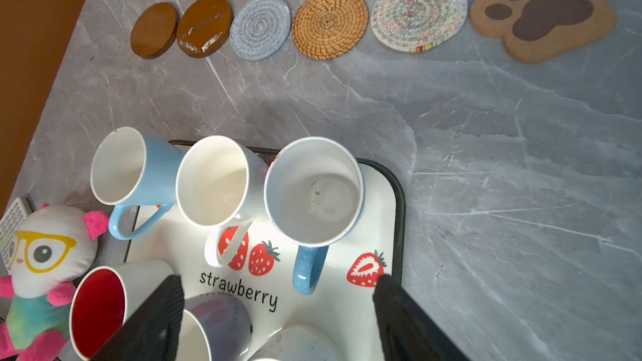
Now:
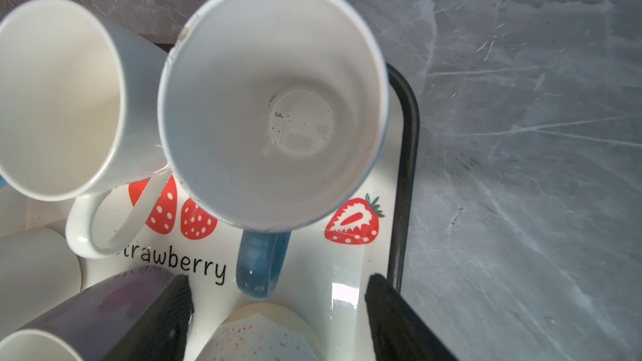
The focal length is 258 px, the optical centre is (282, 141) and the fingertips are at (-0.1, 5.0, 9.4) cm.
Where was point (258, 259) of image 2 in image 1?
[305, 269]
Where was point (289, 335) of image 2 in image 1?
[320, 341]
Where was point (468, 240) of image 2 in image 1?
[449, 290]
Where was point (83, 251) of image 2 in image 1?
[213, 261]
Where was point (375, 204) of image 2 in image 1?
[381, 257]
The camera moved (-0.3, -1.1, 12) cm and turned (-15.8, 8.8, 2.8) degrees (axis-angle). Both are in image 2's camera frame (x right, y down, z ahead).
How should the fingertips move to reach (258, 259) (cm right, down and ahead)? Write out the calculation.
In image 1: (305, 269)
Lens distortion: small, but non-square pixels can throw off triangulation
Depth by eye: about 10.6 cm
Right of the camera: about -1.0 cm
Down from the camera: about 4.5 cm
From the fingertips = (right, down, depth) - fingertips = (-1.0, 4.5, 10.6) - (-0.1, 5.0, 9.4) = (-0.9, -0.5, 1.2) cm
Is that point where the fingertips would close? maybe
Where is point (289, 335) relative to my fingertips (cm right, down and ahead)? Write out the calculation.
In image 1: (320, 341)
Lens distortion: small
With the camera's turn undone = (320, 341) rotated by (15.8, -8.8, -2.8) degrees = (284, 243)
Disparity in y = 243 - 335 = -92 px
Pixels from centre = 243 - 141 = 102 px
Depth = (focal length * move down - pixels from centre * move ahead) / disparity = (258 * (-1.1) - 102 * 12) / (-92) = (-283.8 - 1224) / (-92) = -1507.8 / (-92) = 16.4 cm
Right of the camera: about 0.5 cm
Down from the camera: about 11.6 cm
From the fingertips = (right, down, depth) - fingertips = (0.5, 11.6, 16.4) - (-0.1, 5.0, 9.4) = (0.6, 6.6, 7.0) cm
Is that point where the fingertips would close? no
